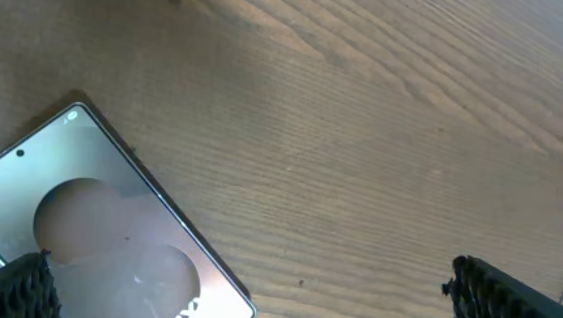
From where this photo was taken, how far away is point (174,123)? 9.9 inches.
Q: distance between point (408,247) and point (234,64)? 7.8 inches.
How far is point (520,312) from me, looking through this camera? 3.1 inches.
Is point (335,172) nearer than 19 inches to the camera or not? Yes.
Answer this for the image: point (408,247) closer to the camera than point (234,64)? No.
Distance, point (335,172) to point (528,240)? 9.4 inches.
